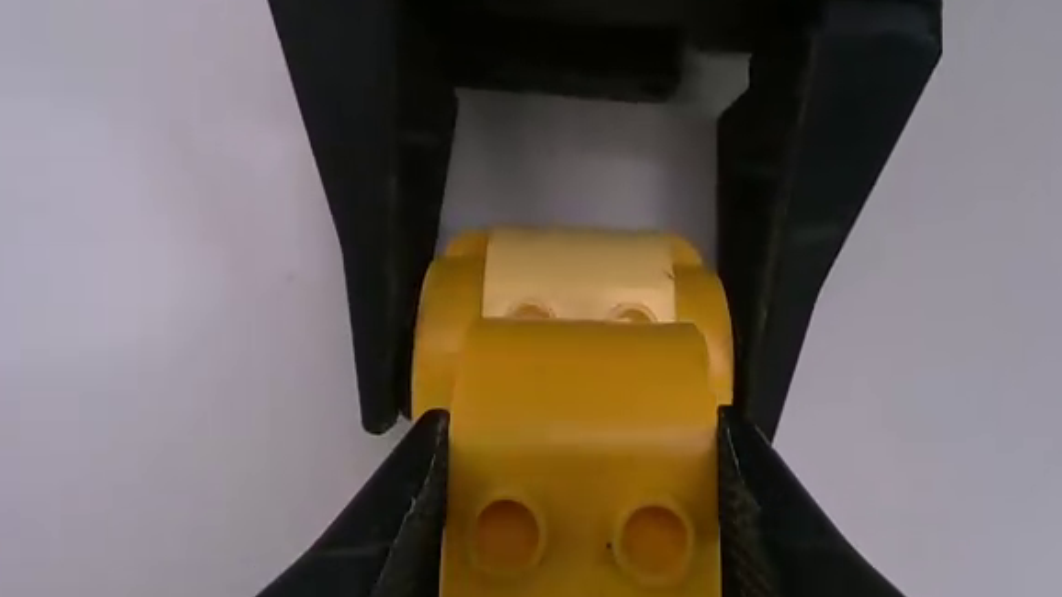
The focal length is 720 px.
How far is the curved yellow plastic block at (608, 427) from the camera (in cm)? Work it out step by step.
Real span: about 3.3 cm
Edge pixels: (449, 427), (719, 427)
Span in pixels = 719 - 449 = 270 px
Depth = focal length * real span / span in pixels = 720 * 3.3 / 270 = 8.8 cm
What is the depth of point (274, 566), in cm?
13.8
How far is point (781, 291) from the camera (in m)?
0.119
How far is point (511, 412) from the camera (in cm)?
8.6
